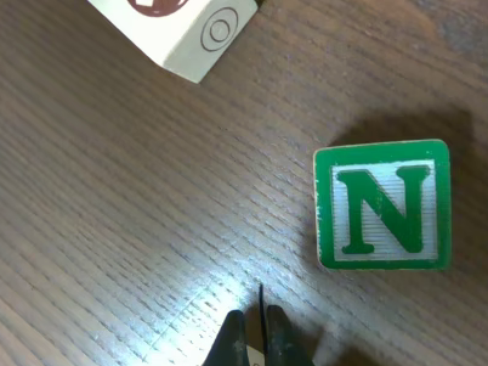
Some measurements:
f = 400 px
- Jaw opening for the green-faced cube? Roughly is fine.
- Best guess: 3 cm.
